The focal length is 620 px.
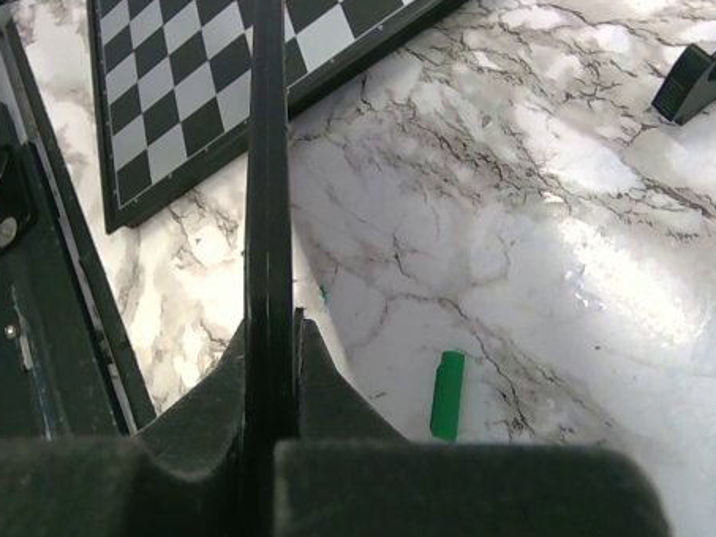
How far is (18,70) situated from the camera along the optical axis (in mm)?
649

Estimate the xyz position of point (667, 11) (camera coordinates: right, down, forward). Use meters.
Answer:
(0.149, -0.124, 0.306)

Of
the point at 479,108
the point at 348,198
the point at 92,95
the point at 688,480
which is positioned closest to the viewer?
the point at 688,480

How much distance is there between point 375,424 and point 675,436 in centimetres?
21.5

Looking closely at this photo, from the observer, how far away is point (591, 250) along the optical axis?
29.2 cm

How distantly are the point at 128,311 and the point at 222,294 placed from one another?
0.297 ft

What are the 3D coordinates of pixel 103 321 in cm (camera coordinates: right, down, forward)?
(-19.3, 4.0, 45.7)

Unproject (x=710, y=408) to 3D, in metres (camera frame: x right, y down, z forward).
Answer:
(0.137, 0.054, 0.252)

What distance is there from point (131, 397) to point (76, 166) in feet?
0.767

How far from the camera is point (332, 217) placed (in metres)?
0.373

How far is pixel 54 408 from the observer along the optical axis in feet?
1.487

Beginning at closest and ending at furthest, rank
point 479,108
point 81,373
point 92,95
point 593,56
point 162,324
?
point 593,56, point 479,108, point 162,324, point 81,373, point 92,95

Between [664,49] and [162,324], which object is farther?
[162,324]

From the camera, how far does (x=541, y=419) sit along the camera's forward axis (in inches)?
11.11

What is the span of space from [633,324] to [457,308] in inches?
3.15

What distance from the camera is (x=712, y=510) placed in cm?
24.3

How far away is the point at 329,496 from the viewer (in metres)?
0.033

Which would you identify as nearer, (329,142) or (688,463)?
(688,463)

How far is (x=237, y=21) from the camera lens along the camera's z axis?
1.433ft

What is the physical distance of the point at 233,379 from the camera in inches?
4.06

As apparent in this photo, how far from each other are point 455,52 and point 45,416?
39.0 cm

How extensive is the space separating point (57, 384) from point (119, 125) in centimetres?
20.9

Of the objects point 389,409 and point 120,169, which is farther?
point 120,169
